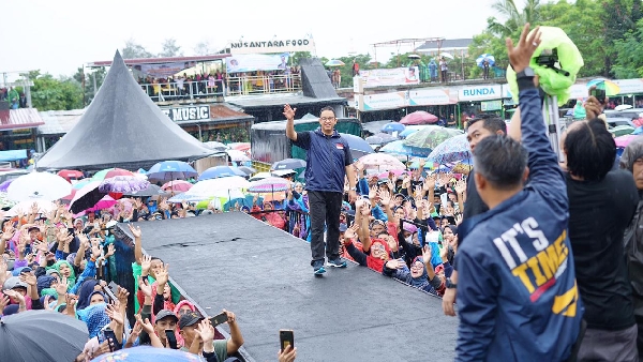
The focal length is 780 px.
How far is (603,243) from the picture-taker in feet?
9.54

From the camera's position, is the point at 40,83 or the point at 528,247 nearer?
the point at 528,247

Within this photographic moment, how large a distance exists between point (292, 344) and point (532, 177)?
1708mm

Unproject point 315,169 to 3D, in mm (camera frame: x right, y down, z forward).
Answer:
(-51, -98, 6793)

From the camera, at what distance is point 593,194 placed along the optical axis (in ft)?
9.61

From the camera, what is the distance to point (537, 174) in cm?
270

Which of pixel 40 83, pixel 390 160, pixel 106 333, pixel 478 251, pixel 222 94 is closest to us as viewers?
pixel 478 251

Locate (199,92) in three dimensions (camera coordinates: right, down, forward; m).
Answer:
(-5.68, -4.13, 36.62)

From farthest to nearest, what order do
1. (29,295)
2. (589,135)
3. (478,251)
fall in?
(29,295)
(589,135)
(478,251)

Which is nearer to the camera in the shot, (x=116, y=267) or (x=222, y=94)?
(x=116, y=267)

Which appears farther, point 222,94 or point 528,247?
point 222,94

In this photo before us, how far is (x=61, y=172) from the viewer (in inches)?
829

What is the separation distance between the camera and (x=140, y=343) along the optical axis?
17.7 feet

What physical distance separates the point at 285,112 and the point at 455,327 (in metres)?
2.27

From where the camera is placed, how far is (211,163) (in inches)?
1022

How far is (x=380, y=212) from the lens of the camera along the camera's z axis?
9844 millimetres

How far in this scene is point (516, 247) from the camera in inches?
96.3

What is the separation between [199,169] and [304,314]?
21.3 m

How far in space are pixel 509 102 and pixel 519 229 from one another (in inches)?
1329

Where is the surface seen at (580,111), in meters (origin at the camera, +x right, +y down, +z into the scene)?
(3.62, -0.97, 10.98)

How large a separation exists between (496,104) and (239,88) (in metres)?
12.5

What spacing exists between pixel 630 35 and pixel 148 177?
26019mm

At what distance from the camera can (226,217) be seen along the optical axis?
11070mm
